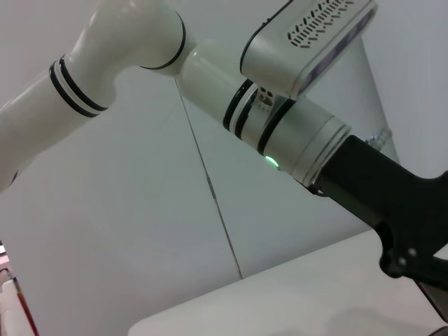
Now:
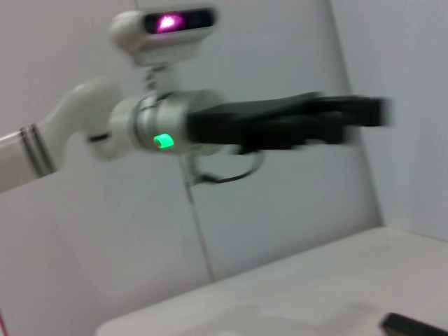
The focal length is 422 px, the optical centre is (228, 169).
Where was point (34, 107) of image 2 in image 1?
hidden
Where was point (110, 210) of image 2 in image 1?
[138, 210]
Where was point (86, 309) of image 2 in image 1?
[118, 312]
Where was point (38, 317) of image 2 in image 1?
[72, 321]
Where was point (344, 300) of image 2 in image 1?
[385, 292]
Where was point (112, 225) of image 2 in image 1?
[140, 226]
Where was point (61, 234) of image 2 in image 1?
[91, 237]
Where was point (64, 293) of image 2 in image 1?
[96, 296]
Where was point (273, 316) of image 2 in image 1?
[310, 311]
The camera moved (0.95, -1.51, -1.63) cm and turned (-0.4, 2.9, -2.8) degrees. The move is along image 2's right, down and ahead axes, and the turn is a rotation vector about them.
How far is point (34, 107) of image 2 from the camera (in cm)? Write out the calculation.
In image 1: hidden, so can't triangulate
Depth ≈ 75.8 cm
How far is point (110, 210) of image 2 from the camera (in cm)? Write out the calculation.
In image 1: (138, 210)
Lens distortion: small
Corrected for the turn = (138, 210) rotated by (0.4, -2.9, 2.8) degrees = (114, 202)
Shift in y = 202 − 210 = -8 px, too small to triangulate
Depth ≈ 80.1 cm
